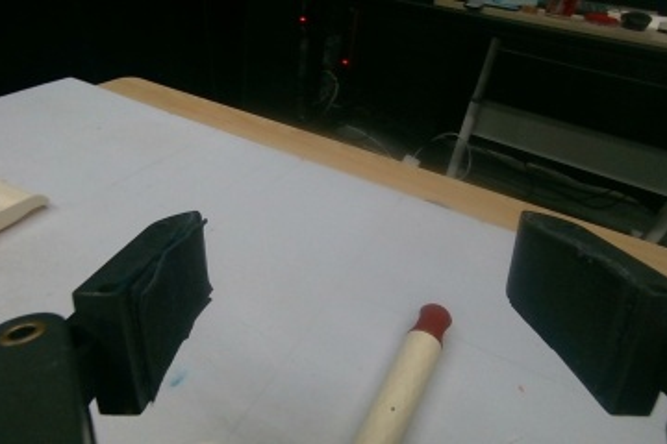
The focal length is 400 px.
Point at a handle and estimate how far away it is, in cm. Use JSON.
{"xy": [397, 383], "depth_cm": 22.0}
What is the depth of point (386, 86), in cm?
188.3
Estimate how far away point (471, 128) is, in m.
1.555
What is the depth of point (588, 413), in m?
0.239
